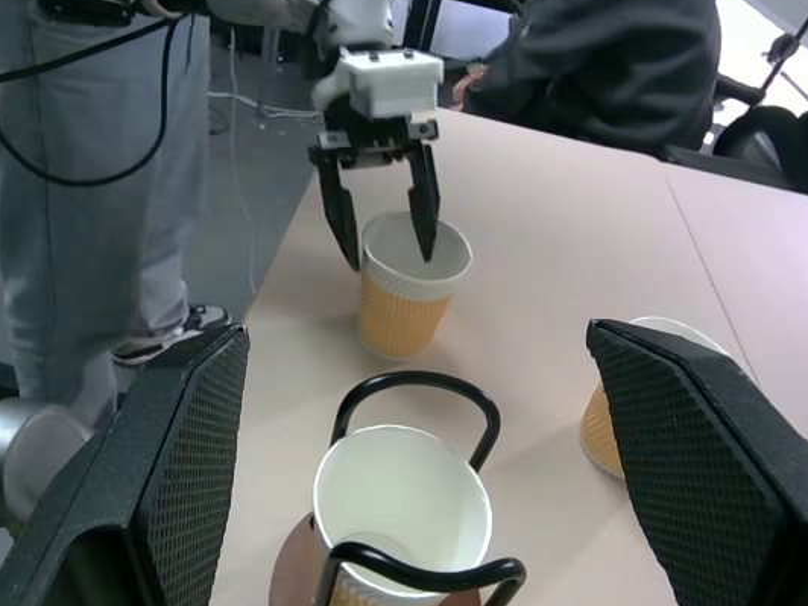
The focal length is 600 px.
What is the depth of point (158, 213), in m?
0.853
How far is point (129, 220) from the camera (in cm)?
75.6
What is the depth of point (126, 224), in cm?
75.8
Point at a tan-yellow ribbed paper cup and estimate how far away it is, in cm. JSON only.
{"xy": [407, 290], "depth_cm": 36.7}
